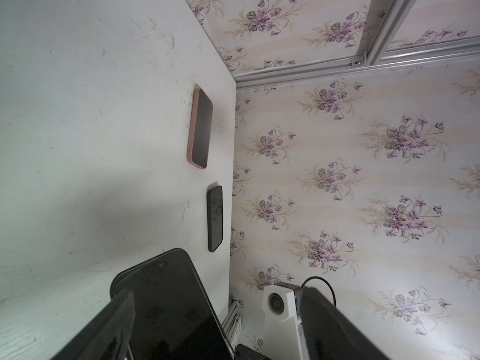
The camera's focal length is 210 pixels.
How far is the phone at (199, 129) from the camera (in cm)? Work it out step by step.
Physical size ≈ 15.1 cm
Edges: (196, 166), (204, 92)
Size in the image = √((204 - 196)² + (166 - 92)²) = 74 px
Depth = focal length × physical size / size in the image = 210 × 15.1 / 74 = 42.9 cm
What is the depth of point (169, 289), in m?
0.182
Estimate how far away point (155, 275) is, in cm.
18.0
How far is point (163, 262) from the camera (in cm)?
18.8
